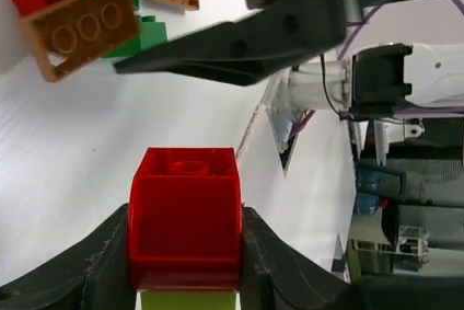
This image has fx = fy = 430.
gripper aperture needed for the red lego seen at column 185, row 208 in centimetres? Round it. Roughly 3 centimeters.
